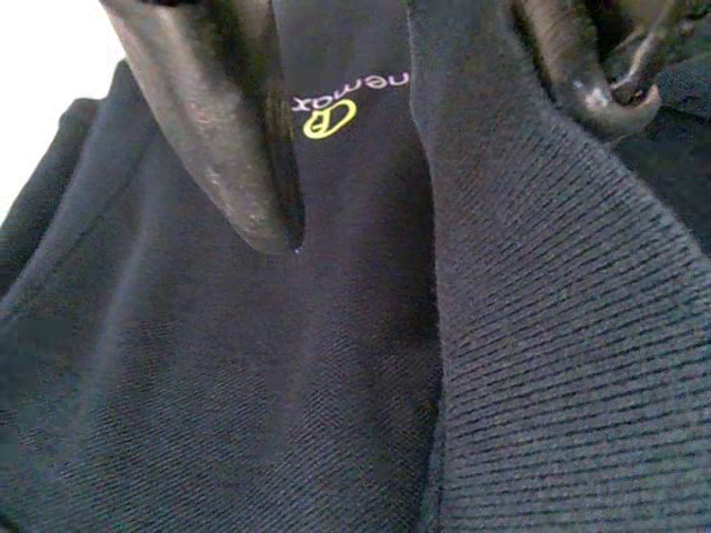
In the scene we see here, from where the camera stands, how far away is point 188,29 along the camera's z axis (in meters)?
0.080

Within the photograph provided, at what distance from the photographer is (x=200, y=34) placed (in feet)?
0.263
